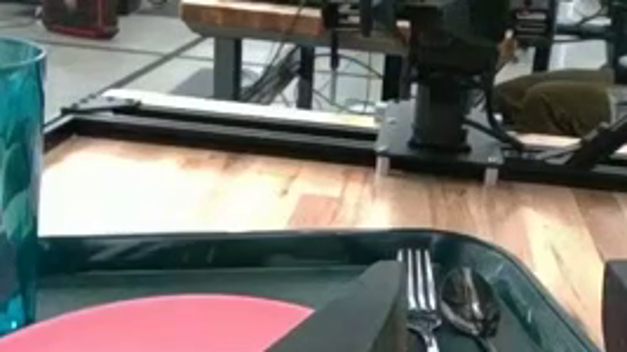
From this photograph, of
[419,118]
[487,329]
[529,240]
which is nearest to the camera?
[487,329]

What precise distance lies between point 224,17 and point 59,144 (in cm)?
95.2

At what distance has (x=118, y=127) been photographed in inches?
30.80

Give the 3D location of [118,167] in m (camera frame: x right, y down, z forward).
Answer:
(-0.168, -0.007, 0.711)

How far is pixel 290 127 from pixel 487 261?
1.095ft

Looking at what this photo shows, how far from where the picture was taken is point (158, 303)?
437mm

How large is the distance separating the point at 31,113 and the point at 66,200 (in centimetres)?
23.5

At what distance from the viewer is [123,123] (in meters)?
0.783

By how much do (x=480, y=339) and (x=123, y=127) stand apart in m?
0.460

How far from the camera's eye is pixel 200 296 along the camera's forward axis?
1.460 feet

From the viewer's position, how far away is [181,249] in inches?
20.31

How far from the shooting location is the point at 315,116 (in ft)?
2.815

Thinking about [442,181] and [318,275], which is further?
[442,181]

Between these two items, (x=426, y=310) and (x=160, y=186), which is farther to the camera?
(x=160, y=186)

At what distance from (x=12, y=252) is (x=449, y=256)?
0.274 meters

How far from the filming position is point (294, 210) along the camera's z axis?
0.638m

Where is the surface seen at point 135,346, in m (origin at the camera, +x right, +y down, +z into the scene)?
(-0.090, 0.088, 0.414)

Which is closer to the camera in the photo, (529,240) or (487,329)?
(487,329)

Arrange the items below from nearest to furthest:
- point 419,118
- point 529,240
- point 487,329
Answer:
point 487,329
point 529,240
point 419,118

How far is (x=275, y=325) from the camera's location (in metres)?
0.428

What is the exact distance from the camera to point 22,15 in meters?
4.708

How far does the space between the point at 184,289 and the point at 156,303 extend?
0.060 meters

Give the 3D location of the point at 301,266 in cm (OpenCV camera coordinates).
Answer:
(-0.6, 6.1, 52.4)
